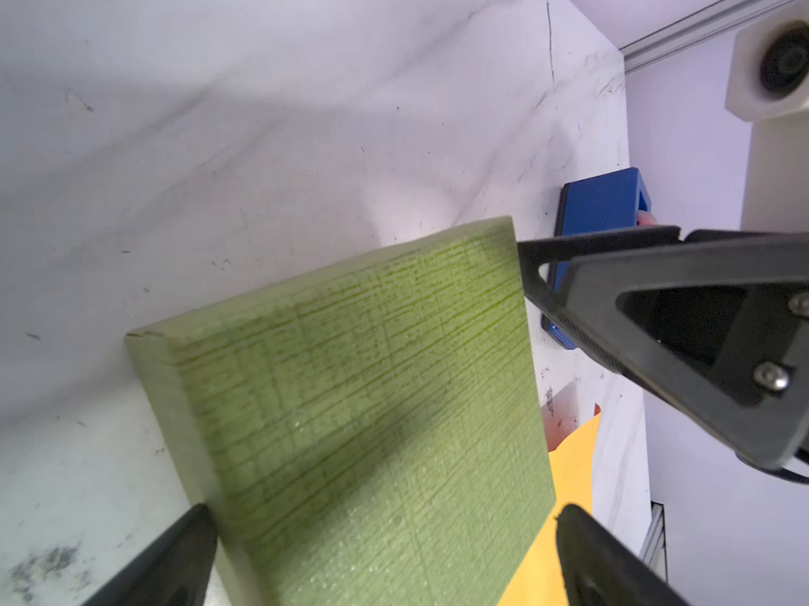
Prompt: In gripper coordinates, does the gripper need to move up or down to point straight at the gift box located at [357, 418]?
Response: up

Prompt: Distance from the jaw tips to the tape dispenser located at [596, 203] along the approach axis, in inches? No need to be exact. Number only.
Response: 12

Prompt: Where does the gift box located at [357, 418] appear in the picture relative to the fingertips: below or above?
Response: above

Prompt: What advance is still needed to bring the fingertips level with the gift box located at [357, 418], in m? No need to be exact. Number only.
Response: 0.01

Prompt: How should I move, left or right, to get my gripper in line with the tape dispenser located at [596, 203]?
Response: right

